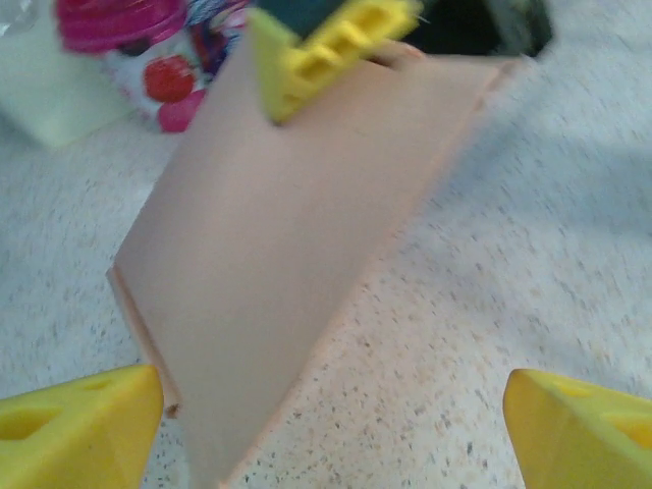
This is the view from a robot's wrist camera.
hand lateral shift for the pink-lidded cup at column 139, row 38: 13.3 centimetres left
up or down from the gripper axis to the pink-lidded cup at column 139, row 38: Up
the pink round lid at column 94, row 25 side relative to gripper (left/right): Left
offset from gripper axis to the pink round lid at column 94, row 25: 16.4 centimetres left, then 8.4 centimetres up
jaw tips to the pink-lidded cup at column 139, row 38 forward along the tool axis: 23.1 centimetres
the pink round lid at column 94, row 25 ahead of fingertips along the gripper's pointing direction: 23.5 centimetres
